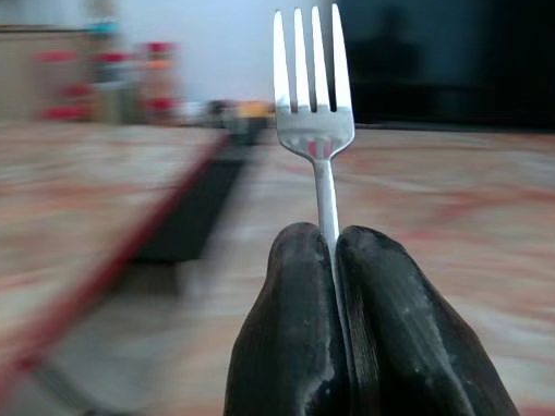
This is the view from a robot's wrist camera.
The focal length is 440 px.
What depth would a depth sensor at the camera report for the fork at 315,124? Give it in mm.

Maybe 129 mm.

What depth would a depth sensor at the camera report for point 421,236? Give it in mm.

Maybe 407 mm.

What depth would a depth sensor at the camera report for point 294,131? Give it in mm.

Maybe 129 mm.

